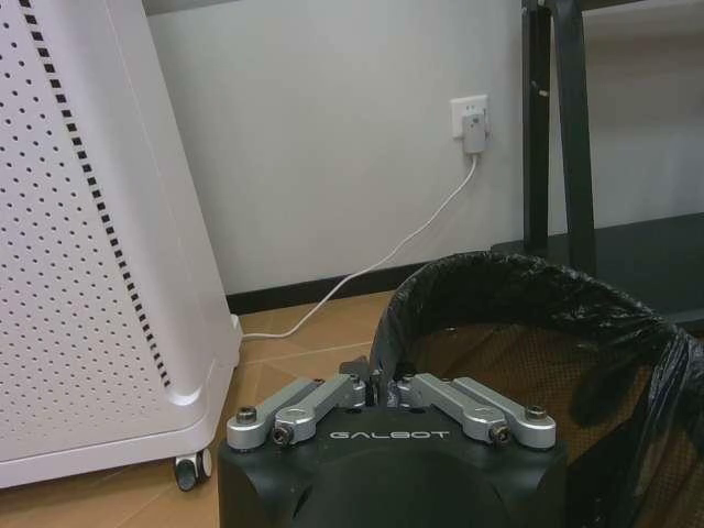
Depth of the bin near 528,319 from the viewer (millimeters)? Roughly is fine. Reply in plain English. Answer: Somewhere near 283 millimeters.
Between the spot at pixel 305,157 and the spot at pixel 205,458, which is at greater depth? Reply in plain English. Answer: Probably the spot at pixel 305,157.
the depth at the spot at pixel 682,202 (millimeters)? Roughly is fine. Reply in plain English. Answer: I'd estimate 1098 millimeters.
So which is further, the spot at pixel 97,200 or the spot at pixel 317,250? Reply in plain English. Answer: It's the spot at pixel 317,250.
